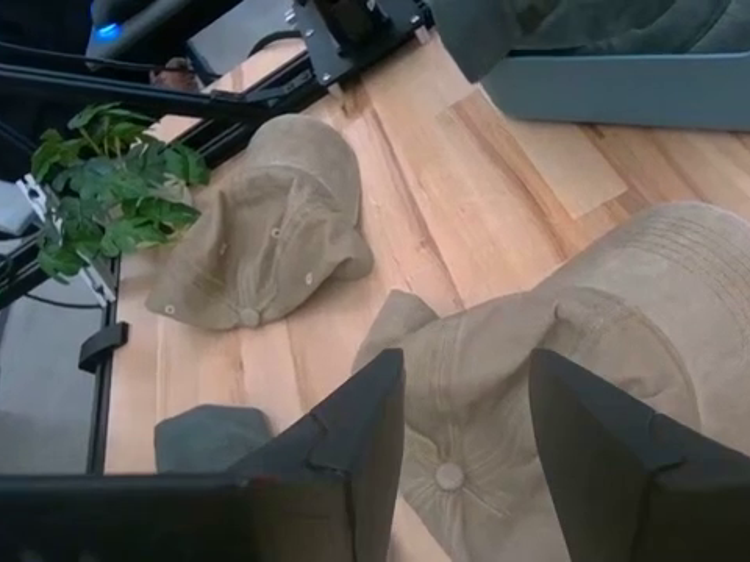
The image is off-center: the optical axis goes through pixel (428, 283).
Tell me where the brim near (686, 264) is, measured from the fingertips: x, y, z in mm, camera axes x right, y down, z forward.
(120, -28, 142)

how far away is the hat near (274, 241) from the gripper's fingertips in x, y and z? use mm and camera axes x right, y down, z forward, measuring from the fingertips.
(-131, -53, 296)

